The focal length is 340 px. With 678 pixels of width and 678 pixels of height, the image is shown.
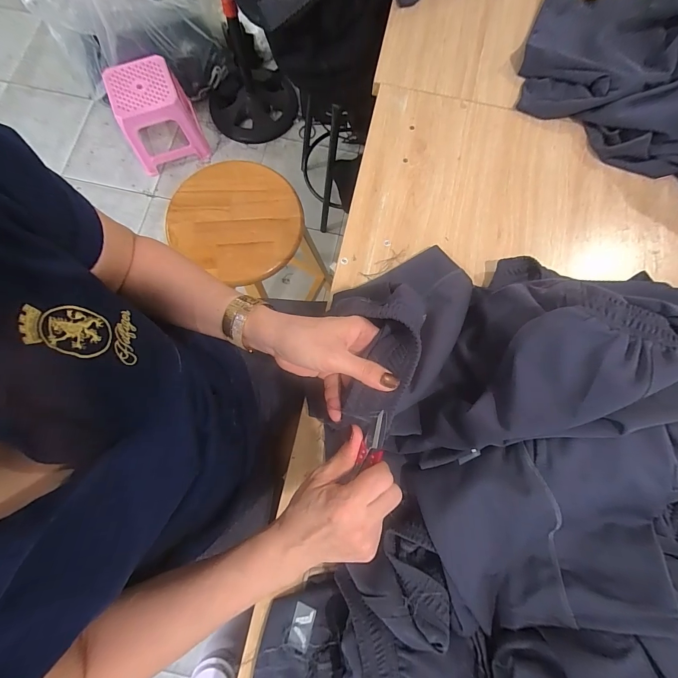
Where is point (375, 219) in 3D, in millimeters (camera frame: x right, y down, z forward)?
(59, -193, 545)

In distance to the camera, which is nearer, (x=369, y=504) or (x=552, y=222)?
(x=369, y=504)

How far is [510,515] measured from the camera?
1.171 feet

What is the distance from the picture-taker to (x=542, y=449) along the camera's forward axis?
1.137 feet

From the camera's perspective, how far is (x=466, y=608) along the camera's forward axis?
1.148ft

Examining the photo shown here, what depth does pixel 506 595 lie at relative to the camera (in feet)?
1.21

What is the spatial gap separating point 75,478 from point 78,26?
1.62 m

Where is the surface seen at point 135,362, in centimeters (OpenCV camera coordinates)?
(-13.6, 1.6, 22.8)

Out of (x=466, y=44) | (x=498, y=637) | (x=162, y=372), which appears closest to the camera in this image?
(x=162, y=372)

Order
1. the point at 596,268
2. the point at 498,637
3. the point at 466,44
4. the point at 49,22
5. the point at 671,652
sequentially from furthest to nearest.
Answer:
1. the point at 49,22
2. the point at 466,44
3. the point at 596,268
4. the point at 498,637
5. the point at 671,652

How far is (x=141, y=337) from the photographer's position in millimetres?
237

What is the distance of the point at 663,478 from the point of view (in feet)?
1.03

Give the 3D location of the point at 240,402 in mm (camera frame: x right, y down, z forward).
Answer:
(-122, 79, 419)

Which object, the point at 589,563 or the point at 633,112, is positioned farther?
the point at 633,112

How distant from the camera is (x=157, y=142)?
4.465 feet

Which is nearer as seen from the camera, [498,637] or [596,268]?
[498,637]

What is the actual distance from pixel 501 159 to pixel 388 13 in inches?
14.43

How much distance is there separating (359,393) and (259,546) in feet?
0.52

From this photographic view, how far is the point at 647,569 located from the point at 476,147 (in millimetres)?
608

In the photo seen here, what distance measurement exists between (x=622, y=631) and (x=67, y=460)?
0.47m

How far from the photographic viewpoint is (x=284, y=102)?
56.99 inches

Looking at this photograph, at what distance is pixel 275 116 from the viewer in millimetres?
1443

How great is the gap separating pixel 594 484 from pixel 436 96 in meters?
0.63
